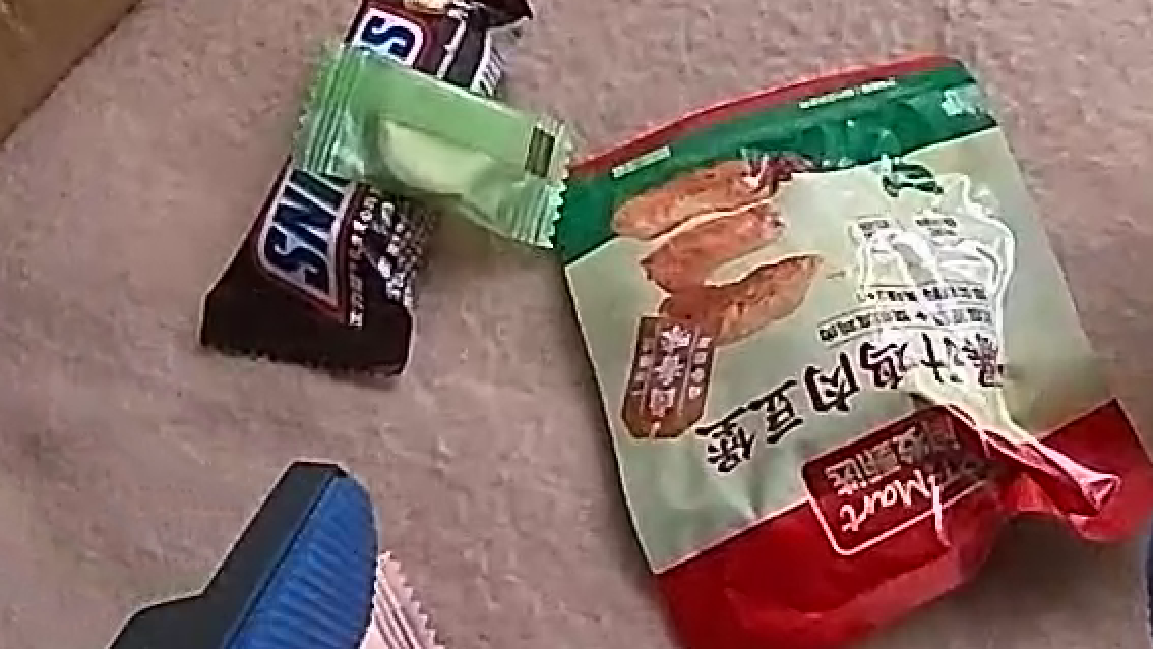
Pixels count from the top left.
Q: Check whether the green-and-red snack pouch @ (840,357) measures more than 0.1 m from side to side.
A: No.
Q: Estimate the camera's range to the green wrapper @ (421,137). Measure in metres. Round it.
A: 0.20 m.
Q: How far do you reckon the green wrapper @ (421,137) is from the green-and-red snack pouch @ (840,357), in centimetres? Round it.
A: 8 cm.
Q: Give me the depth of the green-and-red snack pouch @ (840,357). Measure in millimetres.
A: 173 mm.
